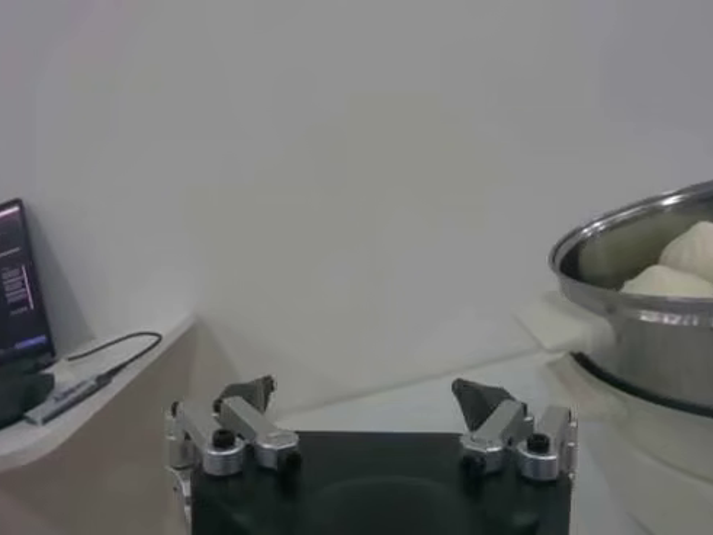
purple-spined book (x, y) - purple-spined book not found
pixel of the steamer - (696, 342)
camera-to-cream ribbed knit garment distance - no cream ribbed knit garment in view
